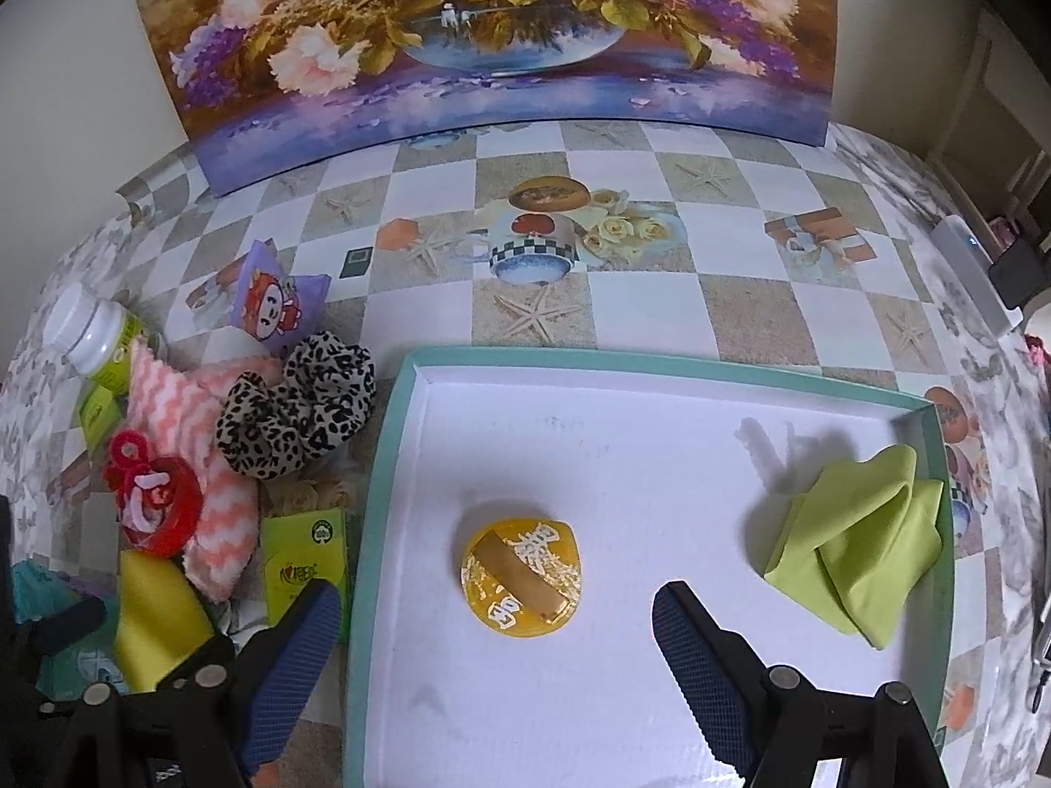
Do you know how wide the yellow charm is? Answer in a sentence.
The span of the yellow charm from edge to edge is 5 centimeters.
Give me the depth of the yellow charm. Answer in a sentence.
The picture puts the yellow charm at a depth of 17 centimeters.
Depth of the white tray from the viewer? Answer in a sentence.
Relative to the camera, the white tray sits at a depth of 19 centimeters.
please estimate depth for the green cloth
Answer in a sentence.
The range from the camera to the green cloth is 15 centimeters.
